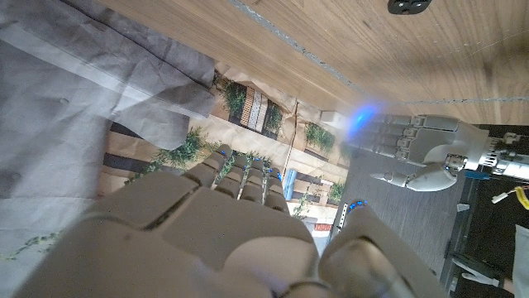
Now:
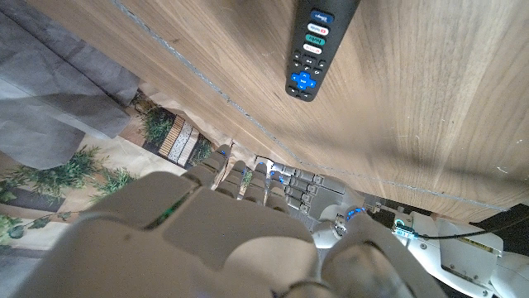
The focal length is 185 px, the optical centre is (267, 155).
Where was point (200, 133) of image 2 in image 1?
[268, 99]
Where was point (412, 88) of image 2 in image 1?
out of view
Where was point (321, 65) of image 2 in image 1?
out of view
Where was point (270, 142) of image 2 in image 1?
[342, 89]
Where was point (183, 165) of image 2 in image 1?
[260, 131]
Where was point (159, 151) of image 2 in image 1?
[241, 121]
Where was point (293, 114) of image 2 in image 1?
[383, 42]
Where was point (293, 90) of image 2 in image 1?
[400, 4]
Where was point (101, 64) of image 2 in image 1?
[185, 56]
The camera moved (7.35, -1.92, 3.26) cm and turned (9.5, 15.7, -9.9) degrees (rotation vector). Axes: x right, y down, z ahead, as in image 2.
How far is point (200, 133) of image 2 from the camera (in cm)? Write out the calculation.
Match in image 1: (268, 99)
Lens distortion: small
Corrected for the turn = (268, 99) rotated by (-9.5, -15.7, 9.9) degrees = (224, 127)
Shift in x = 224 − 200 = 24 px
Pixels from centre = 224 − 267 = -43 px
Depth = (focal length × move right − pixels from centre × move ahead) ÷ shift = (185 × 7.35 − (-43) × 3.26) ÷ 24 = (1359.75 − (-140.18)) ÷ 24 = 1499.93 ÷ 24 = 62.5 cm
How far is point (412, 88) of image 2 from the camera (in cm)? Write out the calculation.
Match in image 1: out of view, so can't triangulate
Depth ≈ 18.5 cm
